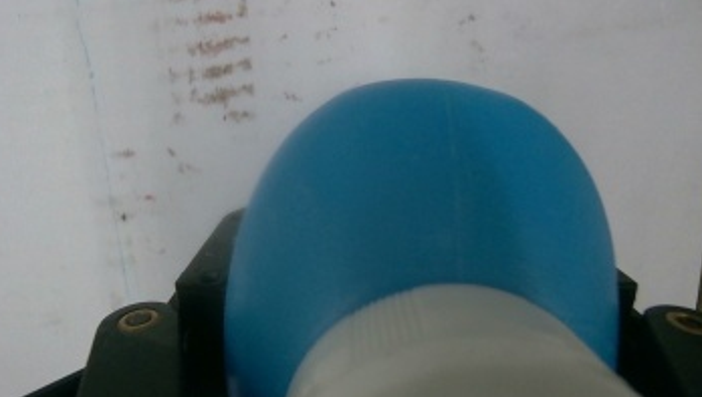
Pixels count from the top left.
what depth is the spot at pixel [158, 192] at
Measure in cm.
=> 21.4 cm
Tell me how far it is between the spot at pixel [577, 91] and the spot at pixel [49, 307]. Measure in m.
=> 0.288 m
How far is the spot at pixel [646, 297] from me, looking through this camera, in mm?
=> 231 mm
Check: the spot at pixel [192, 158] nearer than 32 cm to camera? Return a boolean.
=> true
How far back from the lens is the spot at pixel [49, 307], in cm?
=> 22.3 cm
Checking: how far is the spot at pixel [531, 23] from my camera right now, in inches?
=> 8.1 in
